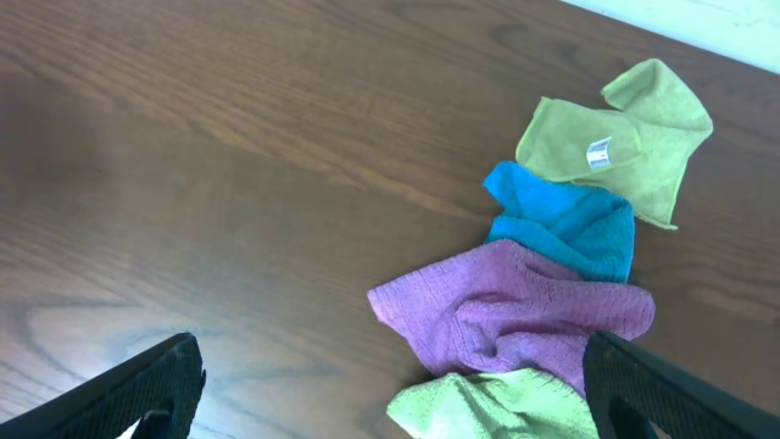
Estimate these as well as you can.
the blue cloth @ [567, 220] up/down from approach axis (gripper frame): 10.2 cm down
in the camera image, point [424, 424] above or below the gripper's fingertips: below
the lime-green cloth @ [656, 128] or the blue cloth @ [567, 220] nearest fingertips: the blue cloth
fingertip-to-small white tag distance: 40.4 cm
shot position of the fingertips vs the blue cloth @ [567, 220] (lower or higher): lower
